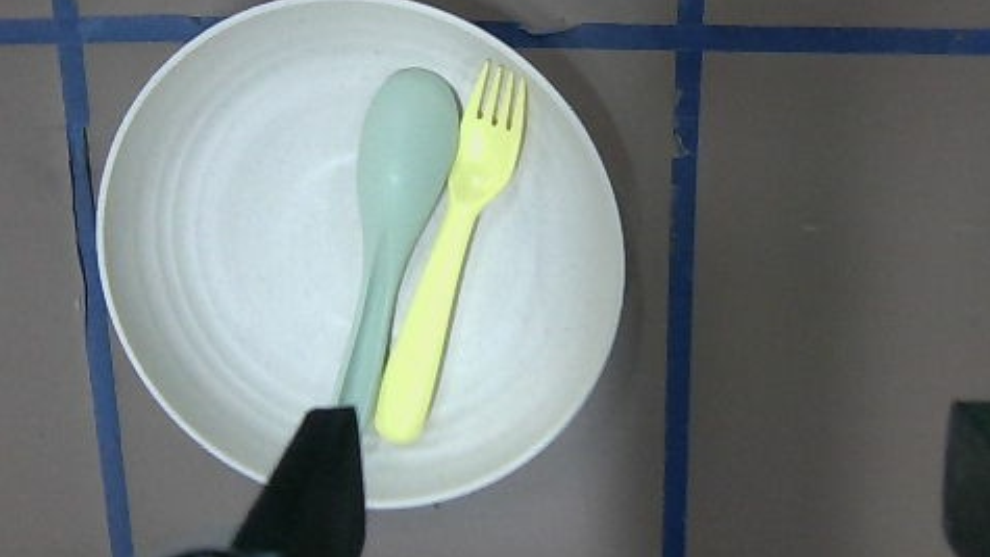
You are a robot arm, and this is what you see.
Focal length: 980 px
<question>To tow the round off-white plate at pixel x=228, y=226 toward the nearer side edge of the picture, do you pull it left?</question>
<answer>yes</answer>
<question>Would the round off-white plate at pixel x=228, y=226 have to move rightward in the picture to reach its centre?</question>
<answer>yes</answer>
